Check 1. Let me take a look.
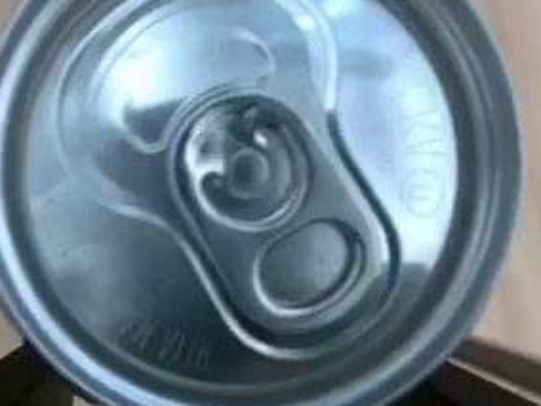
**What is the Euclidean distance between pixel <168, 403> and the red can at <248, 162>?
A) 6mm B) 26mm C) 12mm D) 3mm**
B) 26mm

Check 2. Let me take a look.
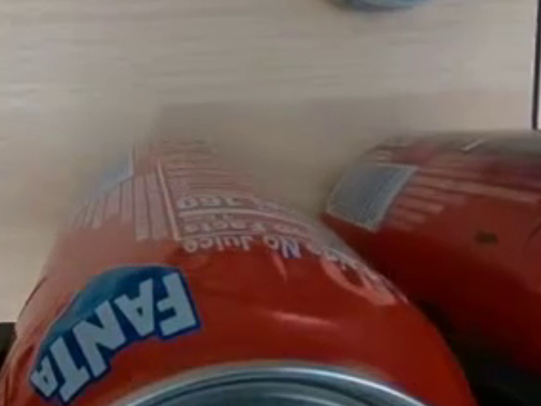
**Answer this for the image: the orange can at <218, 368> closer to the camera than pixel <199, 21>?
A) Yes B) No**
A) Yes

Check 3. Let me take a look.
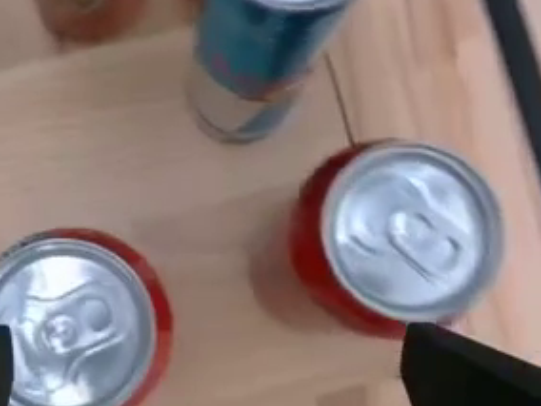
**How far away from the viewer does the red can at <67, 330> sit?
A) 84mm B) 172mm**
B) 172mm

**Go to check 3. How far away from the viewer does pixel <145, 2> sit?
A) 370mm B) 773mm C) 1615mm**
A) 370mm

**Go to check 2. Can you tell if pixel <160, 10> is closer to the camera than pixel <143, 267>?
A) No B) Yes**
A) No

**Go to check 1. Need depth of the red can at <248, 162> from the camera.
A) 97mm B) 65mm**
B) 65mm

